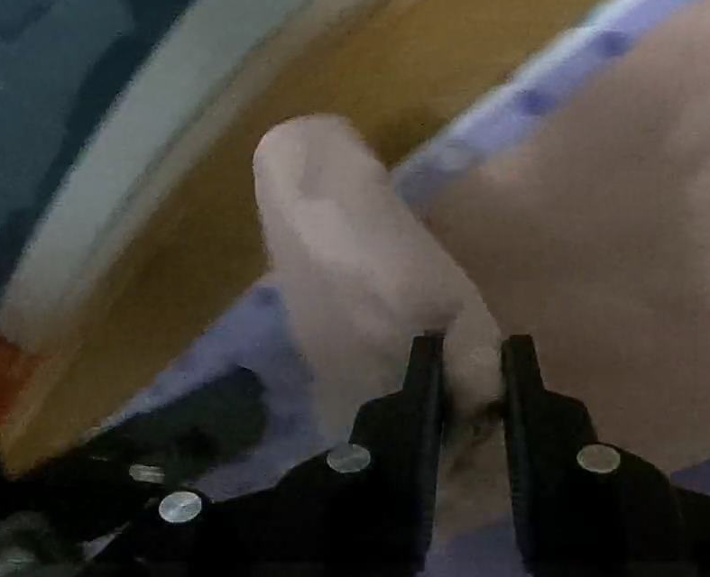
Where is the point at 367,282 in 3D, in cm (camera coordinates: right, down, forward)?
(0.3, -0.2, 14.3)

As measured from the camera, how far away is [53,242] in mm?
491

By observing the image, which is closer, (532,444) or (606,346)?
(532,444)

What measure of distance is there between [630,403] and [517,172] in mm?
96

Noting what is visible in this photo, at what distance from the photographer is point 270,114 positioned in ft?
0.885

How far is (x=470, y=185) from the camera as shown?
0.204 metres

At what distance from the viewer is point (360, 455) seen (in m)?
0.083

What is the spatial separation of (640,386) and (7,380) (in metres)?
0.667

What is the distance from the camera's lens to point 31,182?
448 mm

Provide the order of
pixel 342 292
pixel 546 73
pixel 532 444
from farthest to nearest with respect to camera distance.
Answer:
pixel 546 73 > pixel 342 292 > pixel 532 444

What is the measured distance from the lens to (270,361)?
0.862ft

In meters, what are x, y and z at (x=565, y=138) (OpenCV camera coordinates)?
(0.072, -0.051, 0.175)

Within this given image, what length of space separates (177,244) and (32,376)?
224mm

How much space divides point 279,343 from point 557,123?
16.1 cm

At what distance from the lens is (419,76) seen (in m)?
0.250

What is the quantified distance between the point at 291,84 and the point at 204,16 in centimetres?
14.4

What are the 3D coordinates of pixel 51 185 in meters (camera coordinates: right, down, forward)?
(-0.284, -0.082, 0.448)

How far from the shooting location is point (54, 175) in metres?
0.442

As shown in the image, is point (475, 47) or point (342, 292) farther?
point (475, 47)

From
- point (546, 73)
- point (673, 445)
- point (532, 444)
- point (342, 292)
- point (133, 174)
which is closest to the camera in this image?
point (532, 444)

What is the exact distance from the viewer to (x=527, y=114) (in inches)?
7.78

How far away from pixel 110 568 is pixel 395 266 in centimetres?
9.8

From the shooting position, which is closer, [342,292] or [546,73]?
[342,292]
